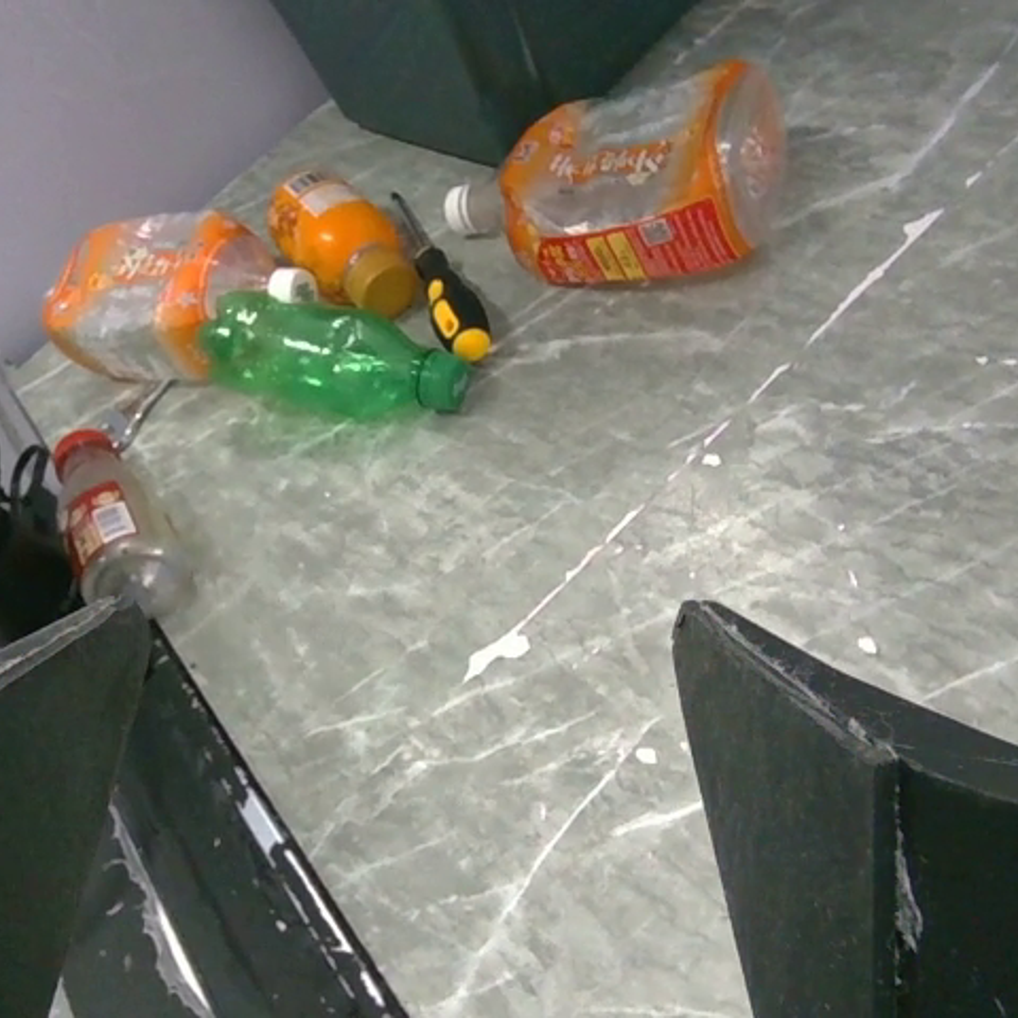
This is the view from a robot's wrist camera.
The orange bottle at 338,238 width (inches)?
2.3 inches.
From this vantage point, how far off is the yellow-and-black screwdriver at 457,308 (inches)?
20.2 inches.
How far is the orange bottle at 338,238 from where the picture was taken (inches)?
22.0 inches.
